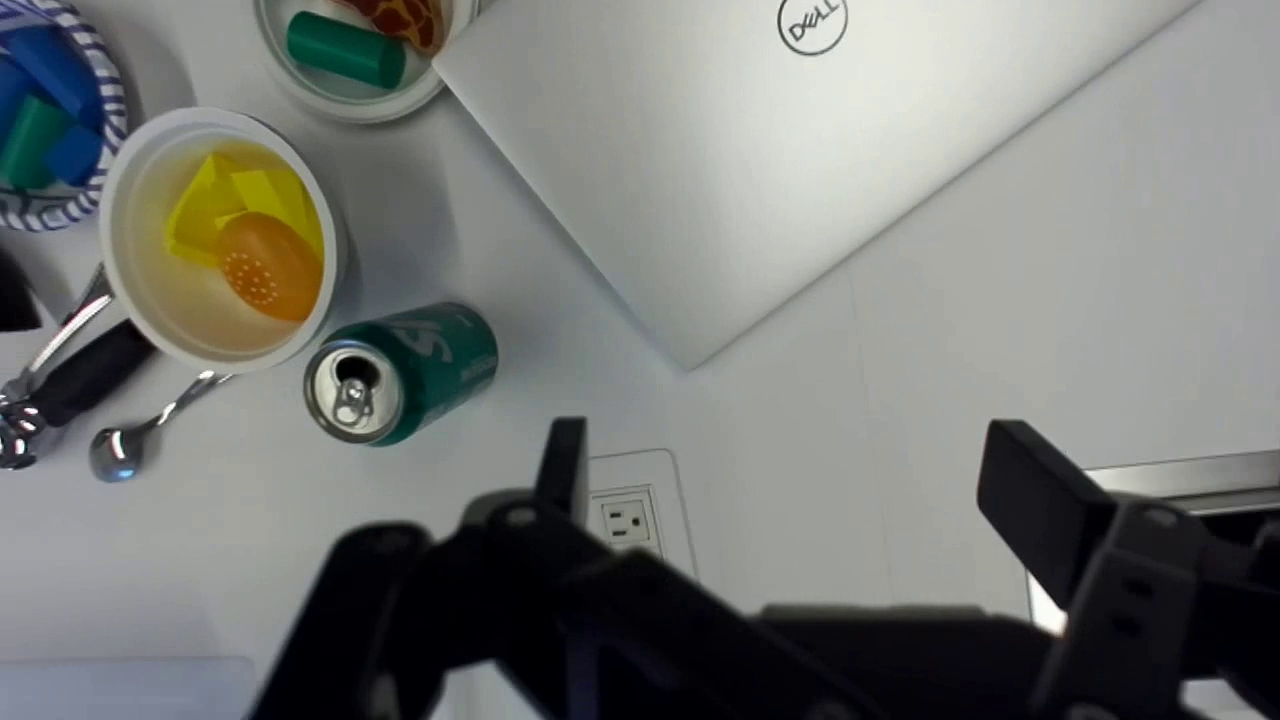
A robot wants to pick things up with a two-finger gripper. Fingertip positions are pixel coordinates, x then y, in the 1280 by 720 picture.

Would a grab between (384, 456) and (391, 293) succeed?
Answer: Yes

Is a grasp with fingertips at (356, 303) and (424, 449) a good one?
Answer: Yes

